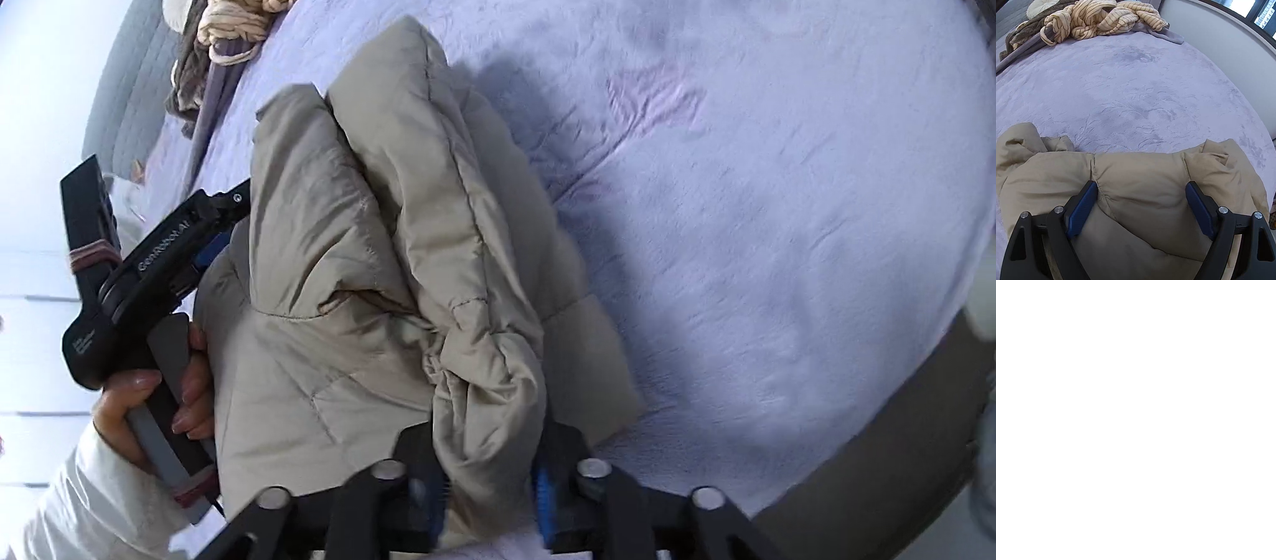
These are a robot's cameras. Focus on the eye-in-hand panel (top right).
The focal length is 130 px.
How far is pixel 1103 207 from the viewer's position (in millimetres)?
110

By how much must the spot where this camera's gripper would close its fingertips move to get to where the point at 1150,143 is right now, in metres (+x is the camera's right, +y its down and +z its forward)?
(0.018, -0.037, 0.082)

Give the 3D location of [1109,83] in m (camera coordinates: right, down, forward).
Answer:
(-0.057, -0.119, 0.261)

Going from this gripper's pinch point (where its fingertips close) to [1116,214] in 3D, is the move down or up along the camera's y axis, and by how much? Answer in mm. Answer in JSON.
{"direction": "down", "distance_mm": 27}

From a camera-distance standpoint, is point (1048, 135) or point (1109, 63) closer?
point (1048, 135)

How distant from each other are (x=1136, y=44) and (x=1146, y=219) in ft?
1.578

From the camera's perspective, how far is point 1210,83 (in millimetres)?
336

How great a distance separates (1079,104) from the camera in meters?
0.225

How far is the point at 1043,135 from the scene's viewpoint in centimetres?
18.6

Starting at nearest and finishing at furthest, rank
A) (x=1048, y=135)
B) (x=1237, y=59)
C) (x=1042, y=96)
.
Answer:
1. (x=1048, y=135)
2. (x=1042, y=96)
3. (x=1237, y=59)

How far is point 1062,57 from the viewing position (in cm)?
29.9

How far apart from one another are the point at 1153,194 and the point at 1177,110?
0.635 feet

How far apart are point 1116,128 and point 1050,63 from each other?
0.310 metres

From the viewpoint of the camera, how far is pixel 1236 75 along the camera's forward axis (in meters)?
0.432

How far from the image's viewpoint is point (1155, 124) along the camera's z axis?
230mm

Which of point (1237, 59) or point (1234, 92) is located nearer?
point (1234, 92)

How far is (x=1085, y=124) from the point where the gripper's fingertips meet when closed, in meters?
0.136

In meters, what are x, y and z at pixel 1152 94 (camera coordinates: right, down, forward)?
(0.033, -0.095, 0.265)

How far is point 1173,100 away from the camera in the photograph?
26.9 centimetres

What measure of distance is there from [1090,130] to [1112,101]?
2.81 inches

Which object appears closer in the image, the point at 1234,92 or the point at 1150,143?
the point at 1150,143

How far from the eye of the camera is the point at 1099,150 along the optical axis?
19.1 centimetres

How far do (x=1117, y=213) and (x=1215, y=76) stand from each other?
48.2 centimetres

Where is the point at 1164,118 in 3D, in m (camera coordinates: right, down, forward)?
(0.052, -0.039, 0.240)

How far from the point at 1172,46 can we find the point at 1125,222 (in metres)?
0.562

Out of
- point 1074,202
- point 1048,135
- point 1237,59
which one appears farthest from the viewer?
point 1237,59

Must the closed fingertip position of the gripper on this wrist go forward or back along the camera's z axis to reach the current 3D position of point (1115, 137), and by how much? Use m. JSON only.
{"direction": "forward", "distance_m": 0.077}
